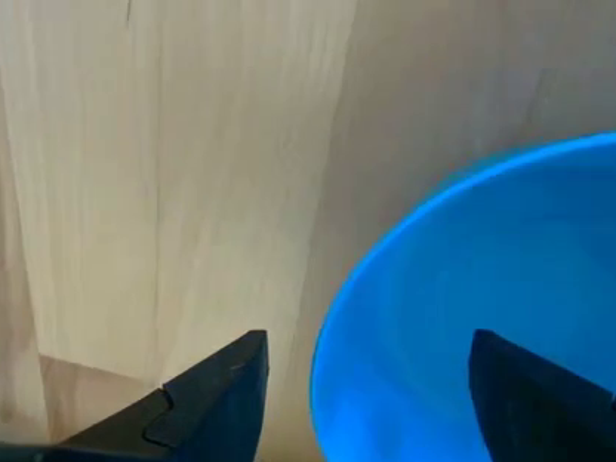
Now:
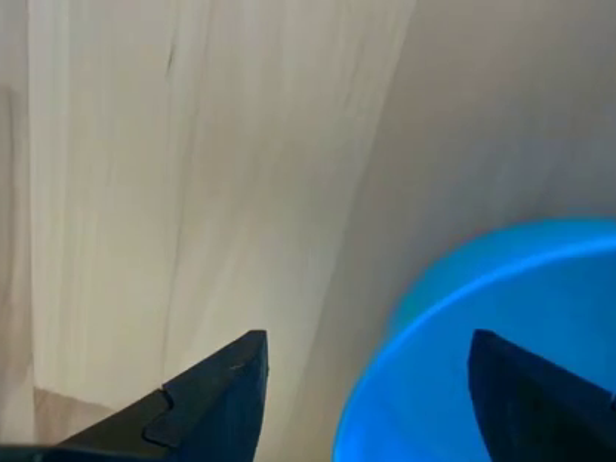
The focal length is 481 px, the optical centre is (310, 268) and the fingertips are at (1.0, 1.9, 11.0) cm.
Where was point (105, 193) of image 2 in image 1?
[82, 155]
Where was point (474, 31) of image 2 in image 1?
out of view
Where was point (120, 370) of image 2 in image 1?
[118, 334]
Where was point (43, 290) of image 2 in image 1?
[35, 258]
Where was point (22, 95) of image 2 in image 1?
out of view
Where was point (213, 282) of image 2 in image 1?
[197, 239]
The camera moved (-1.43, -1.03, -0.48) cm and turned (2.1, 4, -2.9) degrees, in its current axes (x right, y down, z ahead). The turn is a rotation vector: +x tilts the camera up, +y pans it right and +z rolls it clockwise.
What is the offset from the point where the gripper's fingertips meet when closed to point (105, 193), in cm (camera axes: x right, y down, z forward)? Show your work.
Same point in image 1: (82, 155)
Lens distortion: small
Corrected for the turn = (82, 155) rotated by (-2.1, -4, 2.9) degrees = (47, 157)
Shift in x = 47 - 105 = -58 px
Pixels from centre = 47 - 310 = -263 px
Depth = (focal length * move right - pixels from centre * move ahead) / shift = (481 * (-1.43) - (-263) * (-0.48)) / (-58) = (-687.83 - 126.24) / (-58) = -814.07 / (-58) = 14.0 cm
Right of the camera = (x - centre x) * depth / focal length = (105 - 310) * 14.0 / 481 = -6.0 cm
Down from the camera = (y - centre y) * depth / focal length = (193 - 268) * 14.0 / 481 = -2.2 cm
Offset = (right, down, depth) - fingertips = (-6.0, -2.2, 14.0) - (1.0, 1.9, 11.0) = (-7.0, -4.1, 3.0) cm
If I closed now, would that point be between the fingertips? no
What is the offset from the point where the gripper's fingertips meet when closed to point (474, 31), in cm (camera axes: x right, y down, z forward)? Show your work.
Same point in image 1: out of view, so can't triangulate
Estimated depth ≈ 11.4 cm
Right of the camera = (x - centre x) * depth / focal length = (474 - 310) * 11.4 / 481 = 3.9 cm
Down from the camera = (y - centre y) * depth / focal length = (31 - 268) * 11.4 / 481 = -5.6 cm
Offset = (right, down, depth) - fingertips = (3.9, -5.6, 11.4) - (1.0, 1.9, 11.0) = (2.9, -7.5, 0.4) cm
If I closed now, would that point be between the fingertips? no
